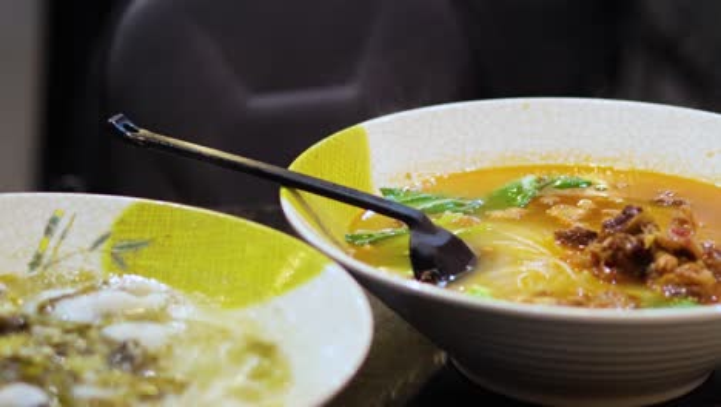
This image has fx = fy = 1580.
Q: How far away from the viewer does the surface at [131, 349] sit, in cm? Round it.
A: Approximately 58 centimeters
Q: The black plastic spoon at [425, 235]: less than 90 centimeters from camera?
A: Yes
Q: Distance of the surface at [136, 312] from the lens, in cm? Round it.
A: Approximately 60 centimeters
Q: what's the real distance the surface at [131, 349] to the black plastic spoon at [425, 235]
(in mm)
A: Approximately 136 millimeters
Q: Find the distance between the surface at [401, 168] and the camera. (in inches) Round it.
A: Approximately 30 inches
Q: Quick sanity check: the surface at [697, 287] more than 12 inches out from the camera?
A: Yes
